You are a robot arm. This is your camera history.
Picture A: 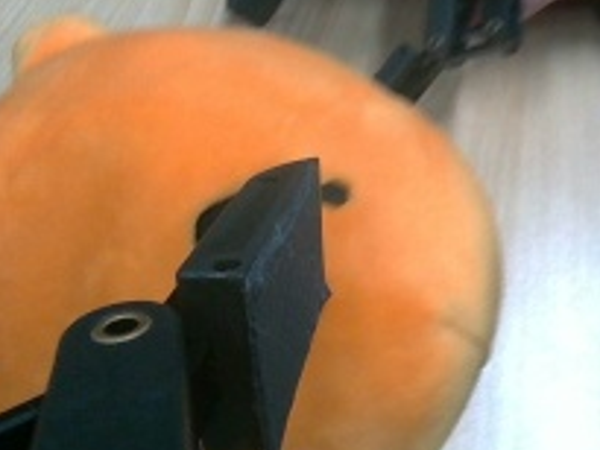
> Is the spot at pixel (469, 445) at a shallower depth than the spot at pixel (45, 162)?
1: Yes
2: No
2
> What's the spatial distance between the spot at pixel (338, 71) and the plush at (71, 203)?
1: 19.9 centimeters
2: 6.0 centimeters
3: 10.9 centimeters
2
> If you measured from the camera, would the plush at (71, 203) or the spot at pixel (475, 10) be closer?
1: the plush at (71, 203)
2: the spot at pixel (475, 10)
1
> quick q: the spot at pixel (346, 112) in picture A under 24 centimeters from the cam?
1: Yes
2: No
1
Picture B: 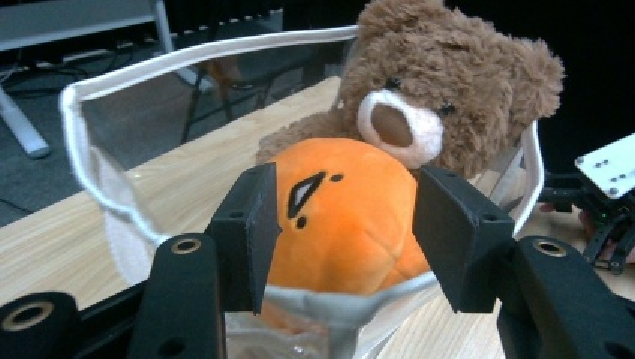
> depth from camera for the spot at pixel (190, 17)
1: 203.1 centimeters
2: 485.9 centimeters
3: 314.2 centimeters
1
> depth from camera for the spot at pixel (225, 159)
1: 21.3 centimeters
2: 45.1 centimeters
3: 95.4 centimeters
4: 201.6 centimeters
2
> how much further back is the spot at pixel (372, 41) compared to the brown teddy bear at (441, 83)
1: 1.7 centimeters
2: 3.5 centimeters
2
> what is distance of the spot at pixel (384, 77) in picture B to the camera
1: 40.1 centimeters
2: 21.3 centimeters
2
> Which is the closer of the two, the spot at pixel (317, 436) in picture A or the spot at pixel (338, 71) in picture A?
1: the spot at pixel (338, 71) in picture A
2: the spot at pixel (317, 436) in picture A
2
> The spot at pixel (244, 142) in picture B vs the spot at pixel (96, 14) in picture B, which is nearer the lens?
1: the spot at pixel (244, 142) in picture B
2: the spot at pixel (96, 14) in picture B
1
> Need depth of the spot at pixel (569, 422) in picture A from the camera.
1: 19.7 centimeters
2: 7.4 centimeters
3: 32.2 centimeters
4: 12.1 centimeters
1
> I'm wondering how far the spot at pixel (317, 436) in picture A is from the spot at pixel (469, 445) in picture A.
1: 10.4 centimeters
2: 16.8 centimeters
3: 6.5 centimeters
1
